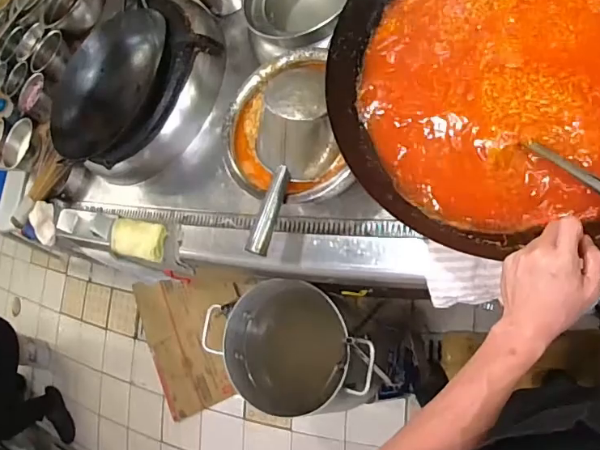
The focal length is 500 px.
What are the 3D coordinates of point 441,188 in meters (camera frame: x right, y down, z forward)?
(0.202, -0.052, 0.691)

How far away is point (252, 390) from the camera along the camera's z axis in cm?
114.2

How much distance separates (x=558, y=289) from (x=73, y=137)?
3.871 feet

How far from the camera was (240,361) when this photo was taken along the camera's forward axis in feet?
3.822

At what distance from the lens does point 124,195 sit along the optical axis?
1.299m

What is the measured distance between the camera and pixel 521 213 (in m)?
0.636

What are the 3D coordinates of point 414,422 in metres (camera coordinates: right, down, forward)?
(0.103, 0.206, 0.478)

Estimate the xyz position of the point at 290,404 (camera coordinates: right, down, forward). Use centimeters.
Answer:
(-4.5, 41.0, 110.8)

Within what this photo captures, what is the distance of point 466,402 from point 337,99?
47.0cm

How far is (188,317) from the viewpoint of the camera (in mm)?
1947

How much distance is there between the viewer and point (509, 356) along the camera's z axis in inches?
18.33

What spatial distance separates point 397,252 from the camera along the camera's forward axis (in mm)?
857

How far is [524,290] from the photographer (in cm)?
46.9

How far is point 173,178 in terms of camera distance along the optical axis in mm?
1258
